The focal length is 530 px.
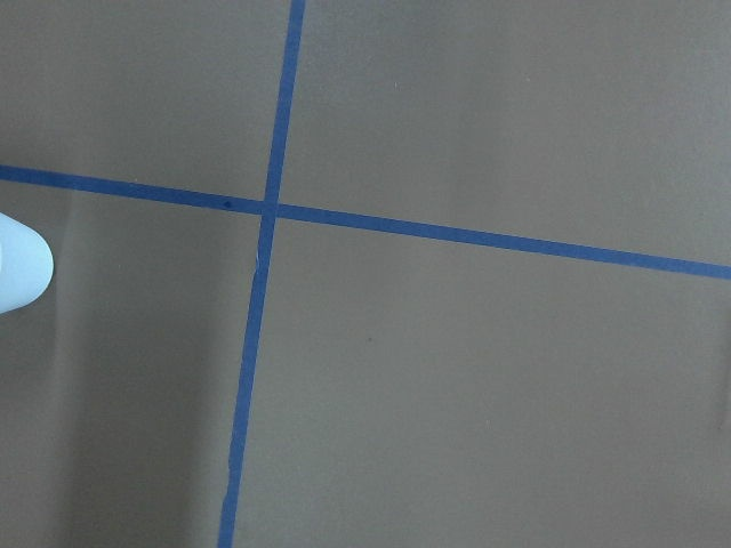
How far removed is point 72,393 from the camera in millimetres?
361

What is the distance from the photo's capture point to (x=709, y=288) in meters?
0.415

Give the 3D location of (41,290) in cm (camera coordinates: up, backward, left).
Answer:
(-1.2, -34.9, 21.5)

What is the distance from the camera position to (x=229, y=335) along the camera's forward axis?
37.3cm

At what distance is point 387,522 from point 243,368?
0.154m

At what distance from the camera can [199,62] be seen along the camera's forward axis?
373 millimetres

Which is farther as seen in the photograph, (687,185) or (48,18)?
(687,185)

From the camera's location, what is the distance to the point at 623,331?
406mm

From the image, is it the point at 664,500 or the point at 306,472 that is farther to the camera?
the point at 664,500

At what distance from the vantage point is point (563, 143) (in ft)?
1.322

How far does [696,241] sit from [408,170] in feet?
0.774

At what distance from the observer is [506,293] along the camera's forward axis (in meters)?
0.396

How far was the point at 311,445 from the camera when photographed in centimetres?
37.8

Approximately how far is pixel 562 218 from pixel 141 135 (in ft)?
1.029

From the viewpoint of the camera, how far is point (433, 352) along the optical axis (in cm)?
38.9

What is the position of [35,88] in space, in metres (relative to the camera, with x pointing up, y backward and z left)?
(0.126, -0.360, 0.226)

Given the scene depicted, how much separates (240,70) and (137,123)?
8.1cm

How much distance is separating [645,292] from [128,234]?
38.7 centimetres

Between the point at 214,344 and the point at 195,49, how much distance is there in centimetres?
20.9

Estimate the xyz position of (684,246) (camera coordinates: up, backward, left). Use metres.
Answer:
(0.021, -0.413, -0.251)
